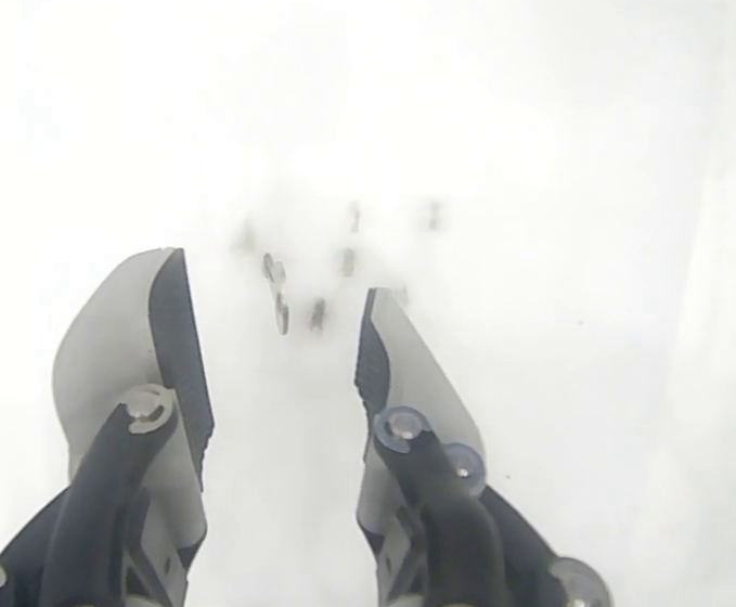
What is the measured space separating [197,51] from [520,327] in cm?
13.0

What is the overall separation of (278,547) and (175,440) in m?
0.119

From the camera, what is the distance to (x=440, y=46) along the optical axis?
0.151 meters

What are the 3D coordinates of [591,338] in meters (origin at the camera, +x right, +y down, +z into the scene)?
(0.071, 0.011, 0.175)

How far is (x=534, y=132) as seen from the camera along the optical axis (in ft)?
0.520

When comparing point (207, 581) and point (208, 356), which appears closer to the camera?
point (208, 356)

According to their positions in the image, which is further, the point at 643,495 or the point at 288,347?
the point at 643,495

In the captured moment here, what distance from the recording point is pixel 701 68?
0.520 ft

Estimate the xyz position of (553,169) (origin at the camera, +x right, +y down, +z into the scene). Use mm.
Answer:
(55, -40, 161)

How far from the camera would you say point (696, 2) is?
15.4cm

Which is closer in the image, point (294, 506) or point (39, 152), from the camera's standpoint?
point (39, 152)

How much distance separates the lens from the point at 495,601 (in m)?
0.069

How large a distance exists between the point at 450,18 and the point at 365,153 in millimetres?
44

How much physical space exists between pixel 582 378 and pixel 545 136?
78 mm

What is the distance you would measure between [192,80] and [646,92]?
0.133 metres

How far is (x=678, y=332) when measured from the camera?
0.580 feet

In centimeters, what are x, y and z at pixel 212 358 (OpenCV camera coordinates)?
(-5.1, 1.8, 16.7)

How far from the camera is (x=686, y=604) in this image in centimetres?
20.2

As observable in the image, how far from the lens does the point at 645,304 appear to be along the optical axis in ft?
0.570

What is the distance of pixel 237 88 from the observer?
0.148 metres
